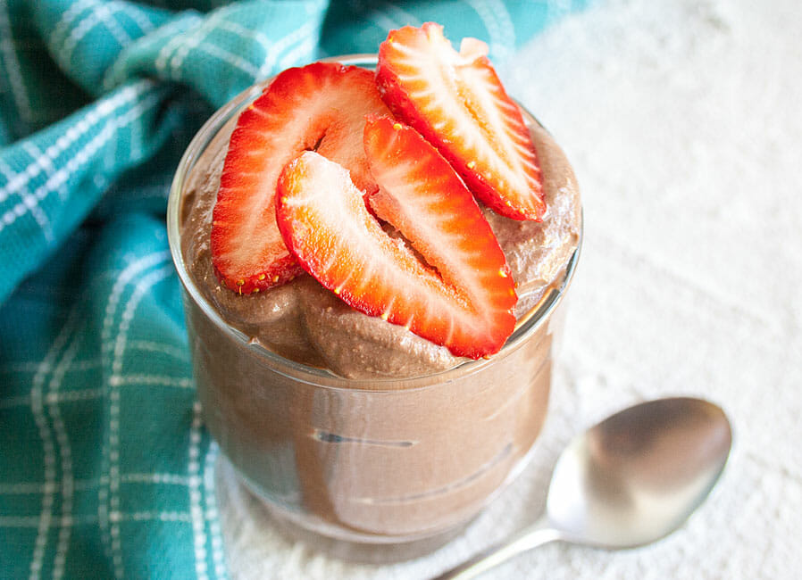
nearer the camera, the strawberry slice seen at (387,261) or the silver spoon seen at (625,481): strawberry slice
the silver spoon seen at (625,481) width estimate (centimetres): 2.9
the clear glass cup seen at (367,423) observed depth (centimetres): 23.5
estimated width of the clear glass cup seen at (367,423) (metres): 0.066
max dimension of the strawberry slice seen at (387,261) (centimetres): 4.7
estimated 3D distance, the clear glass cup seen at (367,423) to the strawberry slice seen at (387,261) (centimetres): 3.0
